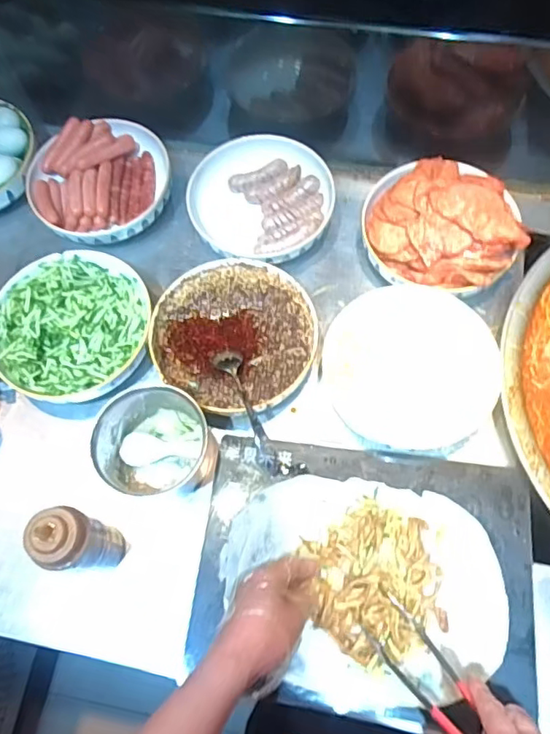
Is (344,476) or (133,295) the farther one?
(133,295)

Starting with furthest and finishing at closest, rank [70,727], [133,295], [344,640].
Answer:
[70,727]
[133,295]
[344,640]

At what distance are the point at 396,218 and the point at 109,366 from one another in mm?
453

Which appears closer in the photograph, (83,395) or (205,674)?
(205,674)

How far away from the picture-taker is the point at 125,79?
1.006 metres

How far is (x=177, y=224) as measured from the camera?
2.967ft

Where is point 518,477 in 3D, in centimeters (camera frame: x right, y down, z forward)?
(30.7, 13.9, 70.1)

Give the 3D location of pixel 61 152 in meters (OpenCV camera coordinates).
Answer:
(-0.339, -0.341, 0.886)

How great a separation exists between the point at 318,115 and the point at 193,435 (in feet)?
1.960

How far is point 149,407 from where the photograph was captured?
0.769 m

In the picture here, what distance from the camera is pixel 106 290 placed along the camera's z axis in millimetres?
825

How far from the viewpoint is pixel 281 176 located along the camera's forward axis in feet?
2.914

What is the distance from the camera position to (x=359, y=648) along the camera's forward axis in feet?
2.039

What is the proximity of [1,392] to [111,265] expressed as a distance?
0.789 ft

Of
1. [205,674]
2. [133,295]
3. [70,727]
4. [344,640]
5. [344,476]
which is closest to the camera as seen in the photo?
[205,674]

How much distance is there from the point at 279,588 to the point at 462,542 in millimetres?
266

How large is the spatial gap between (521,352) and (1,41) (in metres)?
1.016

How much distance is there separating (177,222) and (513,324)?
1.749 feet

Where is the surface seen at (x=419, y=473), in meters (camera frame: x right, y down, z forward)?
(0.185, 0.137, 0.714)

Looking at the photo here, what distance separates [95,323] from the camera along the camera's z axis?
81.0cm

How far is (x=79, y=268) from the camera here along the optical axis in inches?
32.24

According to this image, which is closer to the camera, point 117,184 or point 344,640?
point 344,640

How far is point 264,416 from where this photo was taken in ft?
2.543
